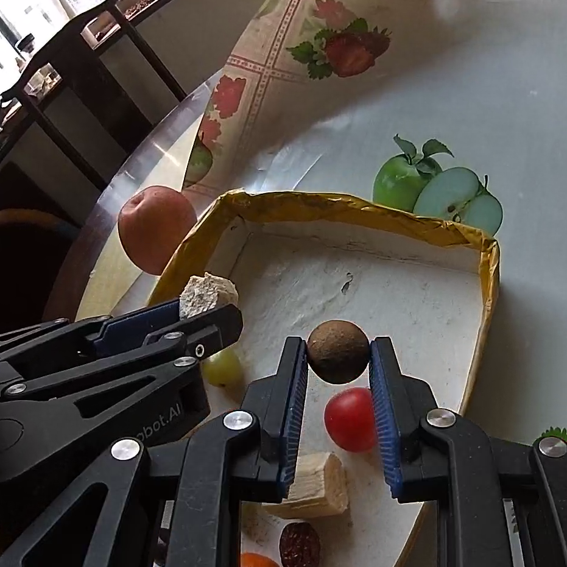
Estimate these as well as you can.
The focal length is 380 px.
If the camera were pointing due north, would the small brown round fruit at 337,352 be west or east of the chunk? east
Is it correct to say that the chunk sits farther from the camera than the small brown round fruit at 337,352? yes
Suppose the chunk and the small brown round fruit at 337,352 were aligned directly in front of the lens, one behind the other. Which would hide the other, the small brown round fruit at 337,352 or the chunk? the small brown round fruit
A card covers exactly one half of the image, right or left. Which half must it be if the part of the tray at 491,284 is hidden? right
